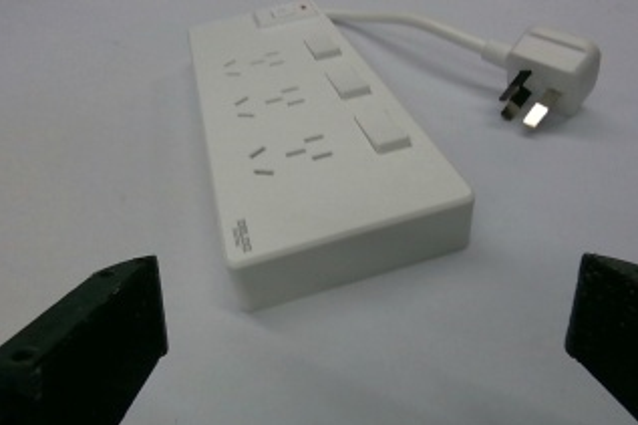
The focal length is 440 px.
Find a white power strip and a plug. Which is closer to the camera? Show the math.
White power strip: pixel (345, 198), depth ≈ 15.1 cm
Plug: pixel (552, 59), depth ≈ 18.8 cm
Depths: 15.1 < 18.8
Closer: white power strip
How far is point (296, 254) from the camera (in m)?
0.140
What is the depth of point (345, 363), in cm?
13.7
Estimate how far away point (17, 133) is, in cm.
25.7
